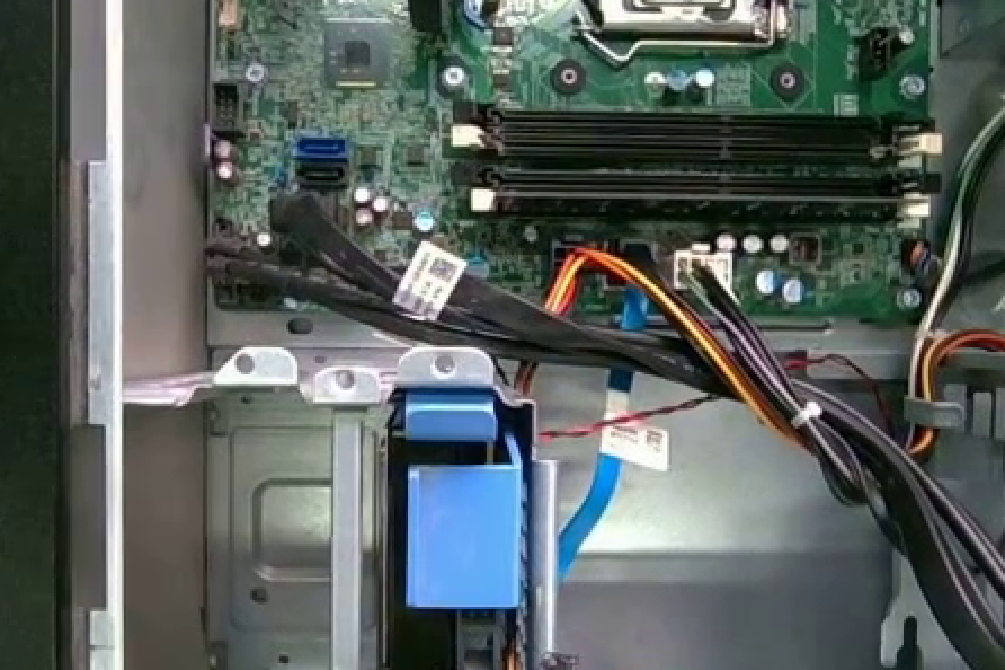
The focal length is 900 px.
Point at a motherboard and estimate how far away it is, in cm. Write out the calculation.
Location: (526, 39)
Opposite edges: (210, 68), (929, 68)
Span in pixels = 929 - 210 = 719 px
True span ~ 24.4 cm
Distance = focal length * true span / span in pixels = 900 * 24.4 / 719 = 30.5 cm
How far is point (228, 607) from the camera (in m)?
0.314
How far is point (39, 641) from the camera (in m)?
0.145
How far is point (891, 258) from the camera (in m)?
0.305
